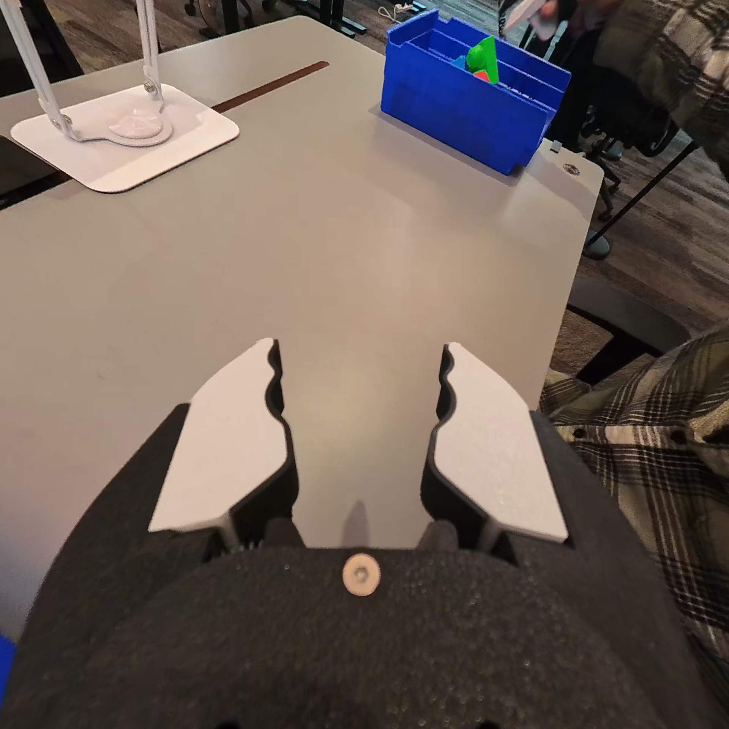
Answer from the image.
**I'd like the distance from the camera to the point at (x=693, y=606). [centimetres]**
I'd estimate 22.9cm.

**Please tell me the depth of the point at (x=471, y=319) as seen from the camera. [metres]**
That's 0.369m.

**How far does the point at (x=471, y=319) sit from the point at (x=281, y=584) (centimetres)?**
Around 36.2cm.

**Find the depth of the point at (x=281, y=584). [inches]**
Roughly 1.9in from the viewpoint.

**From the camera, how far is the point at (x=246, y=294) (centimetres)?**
32.5cm, roughly.

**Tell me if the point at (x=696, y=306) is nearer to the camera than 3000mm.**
Yes

